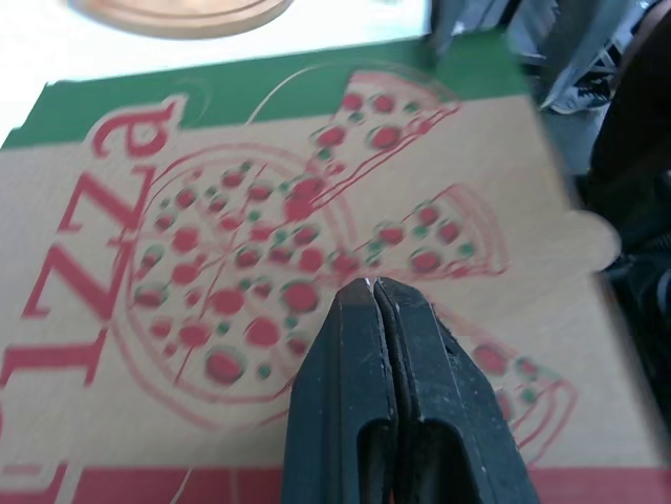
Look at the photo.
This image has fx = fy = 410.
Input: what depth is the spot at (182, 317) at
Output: It's 4.6 inches away.
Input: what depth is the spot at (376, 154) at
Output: It's 5.4 inches away.
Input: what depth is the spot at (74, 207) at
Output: It's 5.7 inches away.
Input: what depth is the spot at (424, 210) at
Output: It's 4.9 inches away.
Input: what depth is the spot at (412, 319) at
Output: It's 2.9 inches away.
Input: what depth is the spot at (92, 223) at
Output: It's 5.5 inches away.
